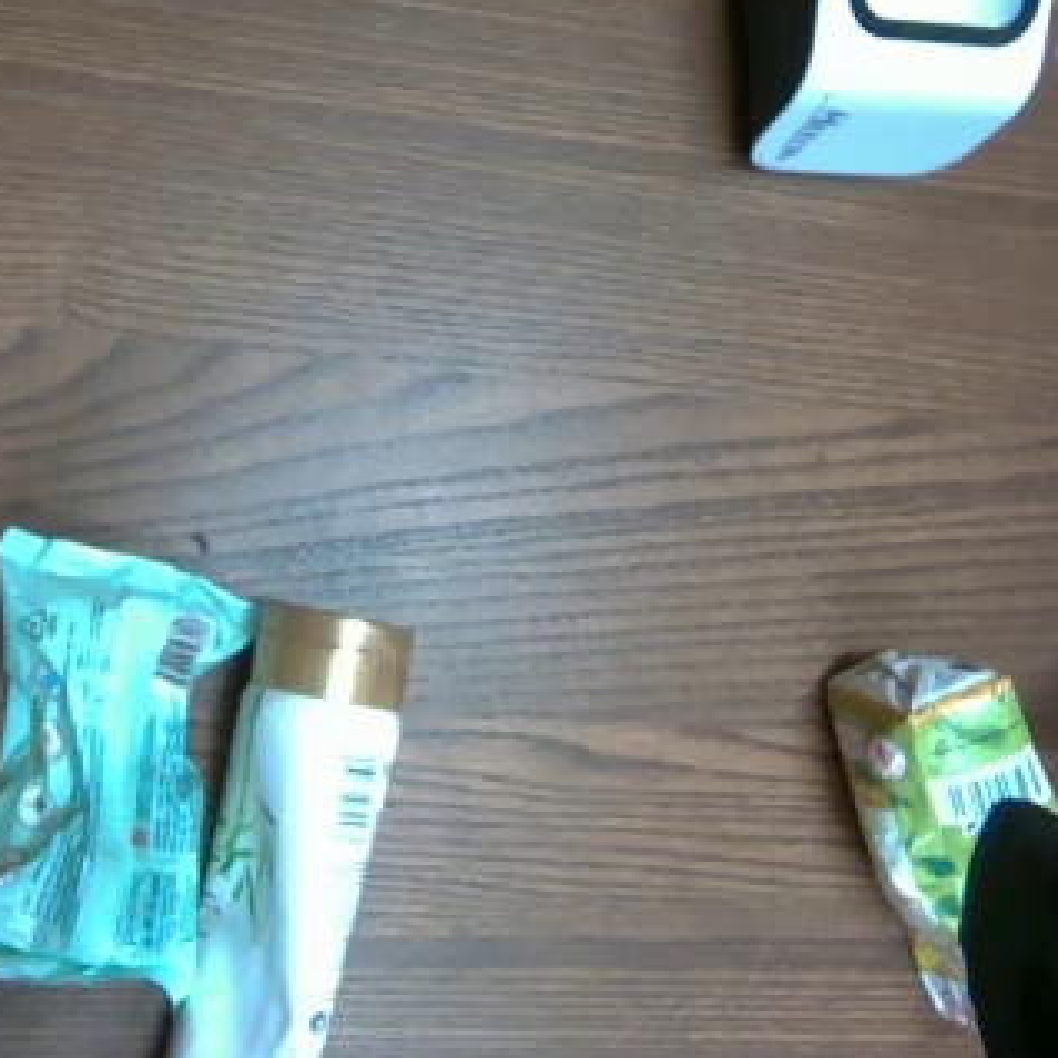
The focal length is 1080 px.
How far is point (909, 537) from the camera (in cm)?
40.6
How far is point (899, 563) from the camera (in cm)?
40.4
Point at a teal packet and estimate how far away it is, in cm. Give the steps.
Position in the image: (68, 909)
Edges: (48, 981), (137, 561)
Size in the image = sqrt((137 - 48)**2 + (981 - 561)**2) = 429 px
True size ~ 12.3 cm
Distance from the camera = focal length * true size / size in the image = 1080 * 12.3 / 429 = 31.0 cm
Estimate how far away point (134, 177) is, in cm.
36.2
